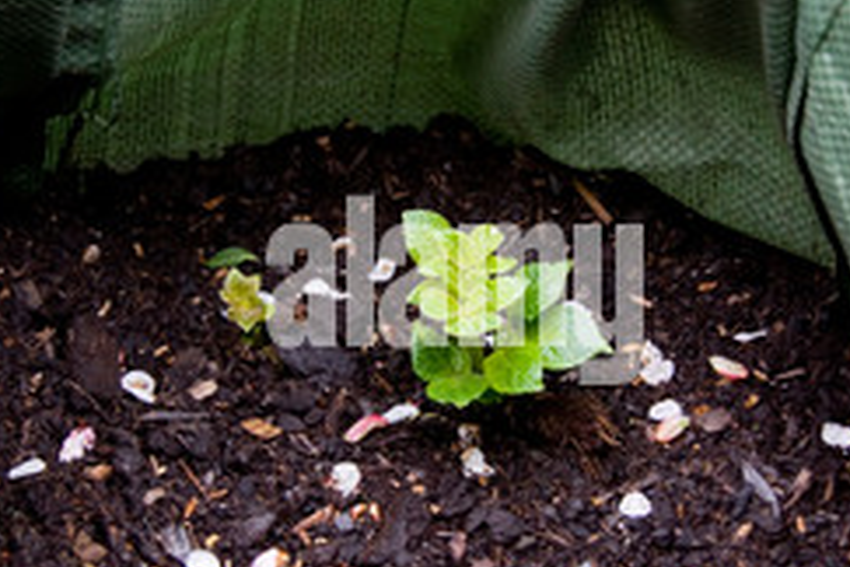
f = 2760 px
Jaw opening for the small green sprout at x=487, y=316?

6.6 centimeters.

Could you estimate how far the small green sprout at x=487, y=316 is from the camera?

92.3 centimeters.

